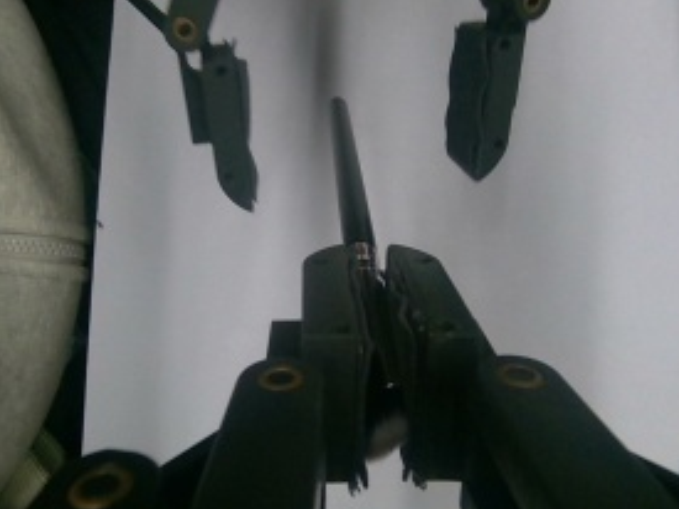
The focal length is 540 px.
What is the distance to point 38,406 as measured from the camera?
10.17 inches

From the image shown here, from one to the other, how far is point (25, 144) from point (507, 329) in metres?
0.243

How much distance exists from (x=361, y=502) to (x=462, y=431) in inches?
7.09

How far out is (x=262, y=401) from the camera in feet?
0.221

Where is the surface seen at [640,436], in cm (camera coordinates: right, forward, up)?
(13.6, 24.6, -8.2)

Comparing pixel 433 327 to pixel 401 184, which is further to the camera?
pixel 401 184

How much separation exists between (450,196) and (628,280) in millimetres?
89

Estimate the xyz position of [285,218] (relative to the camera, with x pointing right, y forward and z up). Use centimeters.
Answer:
(-2.4, 23.8, 1.6)

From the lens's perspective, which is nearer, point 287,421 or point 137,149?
point 287,421

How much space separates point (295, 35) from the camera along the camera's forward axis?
239mm

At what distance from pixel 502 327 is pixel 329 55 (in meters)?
0.144

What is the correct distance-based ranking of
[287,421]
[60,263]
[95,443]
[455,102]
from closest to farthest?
[287,421], [455,102], [95,443], [60,263]

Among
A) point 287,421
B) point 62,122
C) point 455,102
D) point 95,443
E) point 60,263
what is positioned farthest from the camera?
point 62,122

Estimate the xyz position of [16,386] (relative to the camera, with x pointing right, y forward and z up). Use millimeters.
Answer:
(-155, 249, -63)

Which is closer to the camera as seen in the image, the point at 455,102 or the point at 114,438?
the point at 455,102

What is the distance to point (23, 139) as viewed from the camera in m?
0.254

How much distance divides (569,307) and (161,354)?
0.183m

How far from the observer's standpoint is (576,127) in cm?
24.6

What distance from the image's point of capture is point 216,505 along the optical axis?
52 millimetres

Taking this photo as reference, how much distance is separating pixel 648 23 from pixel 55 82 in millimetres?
296

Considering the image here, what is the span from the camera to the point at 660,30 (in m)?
0.249

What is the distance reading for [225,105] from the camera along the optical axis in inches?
5.12

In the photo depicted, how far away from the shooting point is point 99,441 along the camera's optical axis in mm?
233
